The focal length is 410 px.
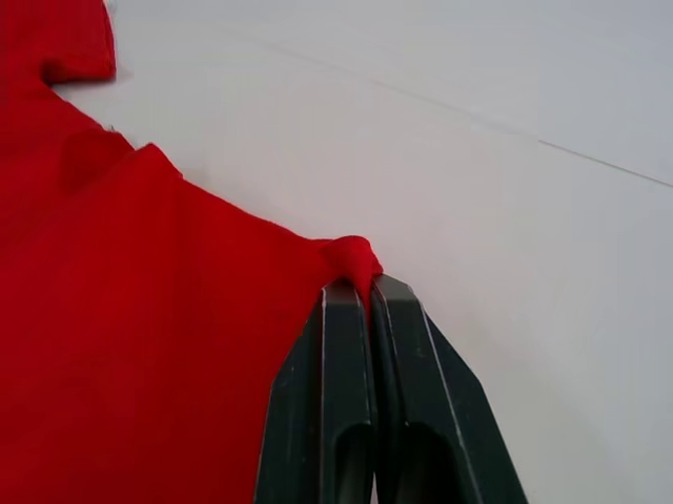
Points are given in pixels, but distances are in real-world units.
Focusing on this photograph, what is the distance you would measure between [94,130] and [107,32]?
144 mm

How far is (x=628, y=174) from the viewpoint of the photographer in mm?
166

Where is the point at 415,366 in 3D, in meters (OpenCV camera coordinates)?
(0.012, 0.018, 0.062)

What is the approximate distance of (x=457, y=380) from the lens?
61mm

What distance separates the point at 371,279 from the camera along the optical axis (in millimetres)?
84

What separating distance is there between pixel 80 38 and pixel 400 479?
329 mm

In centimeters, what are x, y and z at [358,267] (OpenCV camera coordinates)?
(0.4, 0.4, 8.8)

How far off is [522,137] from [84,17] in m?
0.303

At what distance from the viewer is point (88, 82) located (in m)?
0.268

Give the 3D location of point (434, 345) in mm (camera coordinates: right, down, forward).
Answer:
(16, 16, 66)

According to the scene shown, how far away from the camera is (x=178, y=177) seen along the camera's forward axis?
0.526ft

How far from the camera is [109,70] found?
0.262 m

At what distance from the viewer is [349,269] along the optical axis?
88 millimetres

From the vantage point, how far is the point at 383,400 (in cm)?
6.2

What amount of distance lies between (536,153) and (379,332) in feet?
0.480

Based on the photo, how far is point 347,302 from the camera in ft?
0.241
